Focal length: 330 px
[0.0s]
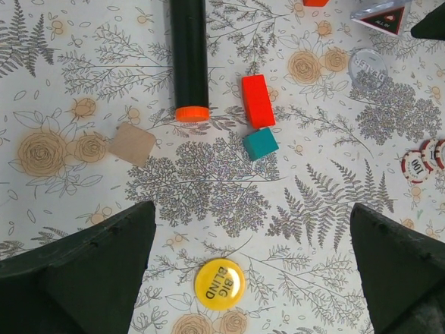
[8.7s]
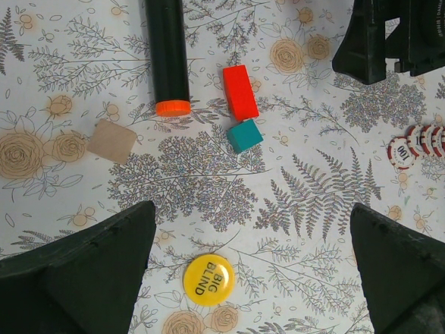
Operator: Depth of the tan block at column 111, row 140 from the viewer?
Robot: 31.3 centimeters
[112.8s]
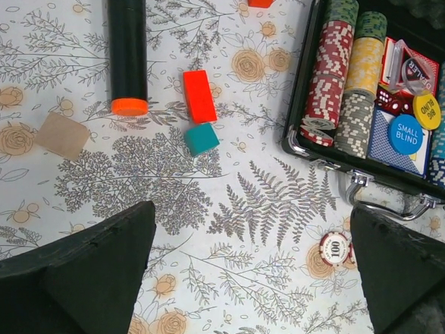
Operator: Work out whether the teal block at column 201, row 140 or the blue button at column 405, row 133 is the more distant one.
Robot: the blue button
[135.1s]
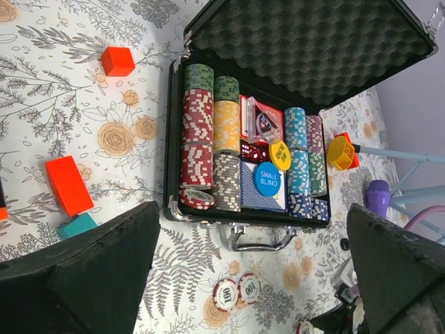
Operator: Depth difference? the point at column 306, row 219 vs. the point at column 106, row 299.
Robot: 38.3 centimeters
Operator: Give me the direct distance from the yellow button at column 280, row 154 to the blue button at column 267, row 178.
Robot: 4.7 centimeters
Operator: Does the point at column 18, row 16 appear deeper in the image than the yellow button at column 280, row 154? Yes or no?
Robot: no
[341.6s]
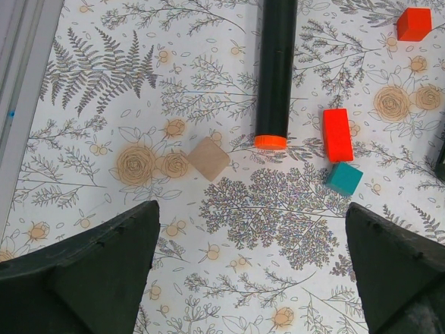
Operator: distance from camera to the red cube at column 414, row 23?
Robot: 31.9 centimeters
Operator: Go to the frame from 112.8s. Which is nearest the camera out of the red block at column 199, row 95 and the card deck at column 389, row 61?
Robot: the red block
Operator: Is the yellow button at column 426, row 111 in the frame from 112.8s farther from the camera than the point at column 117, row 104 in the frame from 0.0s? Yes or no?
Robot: yes
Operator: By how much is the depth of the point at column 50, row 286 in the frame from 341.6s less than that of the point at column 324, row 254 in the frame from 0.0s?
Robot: 27.1 centimeters
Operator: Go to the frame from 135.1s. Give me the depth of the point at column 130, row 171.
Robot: 37.7 centimeters
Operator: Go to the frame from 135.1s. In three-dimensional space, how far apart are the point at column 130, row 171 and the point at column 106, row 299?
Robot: 28.7 centimeters
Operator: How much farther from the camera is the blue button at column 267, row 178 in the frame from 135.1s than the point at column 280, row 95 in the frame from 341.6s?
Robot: 14.6 centimeters
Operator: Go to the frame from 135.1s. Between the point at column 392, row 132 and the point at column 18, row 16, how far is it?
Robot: 83.7 centimeters
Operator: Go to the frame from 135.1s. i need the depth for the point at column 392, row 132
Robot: 84.7 centimeters
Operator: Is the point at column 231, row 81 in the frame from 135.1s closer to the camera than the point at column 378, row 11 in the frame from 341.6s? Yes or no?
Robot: no
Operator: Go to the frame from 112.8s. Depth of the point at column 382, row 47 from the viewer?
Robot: 36.8 centimeters
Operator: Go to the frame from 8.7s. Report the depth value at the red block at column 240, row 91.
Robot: 32.7 centimeters
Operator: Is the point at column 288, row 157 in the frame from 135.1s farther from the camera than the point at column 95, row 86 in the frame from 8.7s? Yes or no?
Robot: yes
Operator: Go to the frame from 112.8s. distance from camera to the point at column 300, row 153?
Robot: 34.2 centimeters
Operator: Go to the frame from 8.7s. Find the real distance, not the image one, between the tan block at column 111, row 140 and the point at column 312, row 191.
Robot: 21.1 centimeters
